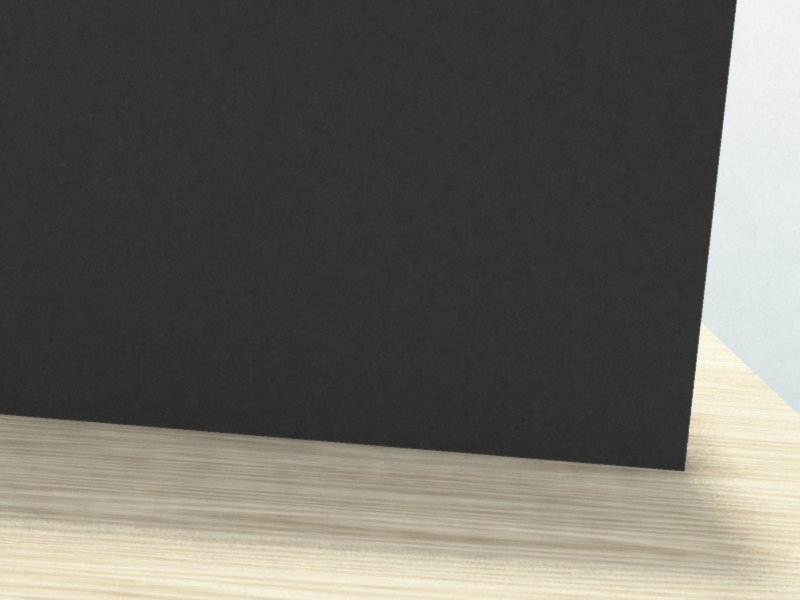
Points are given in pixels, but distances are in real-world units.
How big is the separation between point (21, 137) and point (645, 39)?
8.46 inches

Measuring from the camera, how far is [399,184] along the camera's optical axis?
669 mm

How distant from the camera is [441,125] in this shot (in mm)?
666

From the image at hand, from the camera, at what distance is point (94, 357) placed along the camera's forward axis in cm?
67.8

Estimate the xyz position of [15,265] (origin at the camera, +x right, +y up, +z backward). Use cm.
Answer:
(-13.3, 1.2, -67.3)

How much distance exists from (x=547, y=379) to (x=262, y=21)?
0.16 metres

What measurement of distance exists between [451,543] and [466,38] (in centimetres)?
18.4

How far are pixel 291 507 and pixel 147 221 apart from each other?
5.12 inches

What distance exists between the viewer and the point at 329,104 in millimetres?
665

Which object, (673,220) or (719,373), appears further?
(719,373)

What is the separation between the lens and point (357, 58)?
0.66m

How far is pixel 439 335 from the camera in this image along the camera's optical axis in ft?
2.22

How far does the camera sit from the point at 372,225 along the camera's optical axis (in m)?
0.67

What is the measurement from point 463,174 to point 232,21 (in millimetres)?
94

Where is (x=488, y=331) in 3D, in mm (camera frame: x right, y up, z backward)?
(31, -11, -677)

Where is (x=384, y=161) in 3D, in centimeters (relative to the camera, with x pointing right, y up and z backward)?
(-0.5, 4.7, -66.8)

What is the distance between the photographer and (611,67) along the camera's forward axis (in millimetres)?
663

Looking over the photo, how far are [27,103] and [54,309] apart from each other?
0.07 m

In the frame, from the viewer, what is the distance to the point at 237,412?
68.1 centimetres

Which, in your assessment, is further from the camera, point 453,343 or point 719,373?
point 719,373
